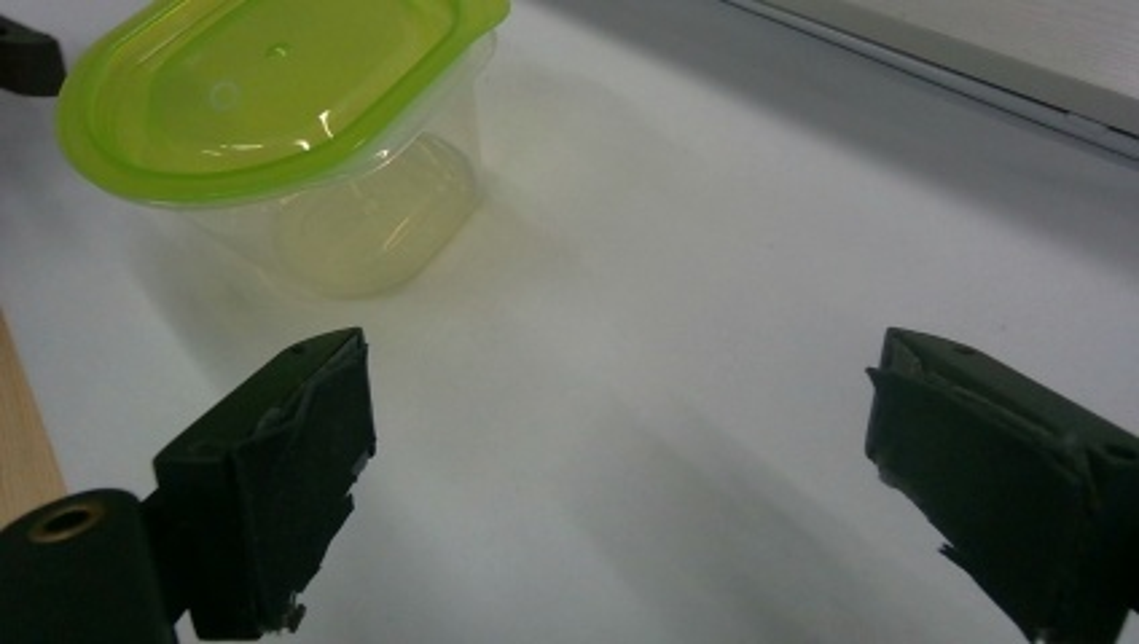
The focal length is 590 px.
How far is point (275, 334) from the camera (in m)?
0.176
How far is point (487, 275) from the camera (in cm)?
17.6
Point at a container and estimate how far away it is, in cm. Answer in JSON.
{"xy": [288, 127], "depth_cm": 13.4}
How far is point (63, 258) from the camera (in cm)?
20.4
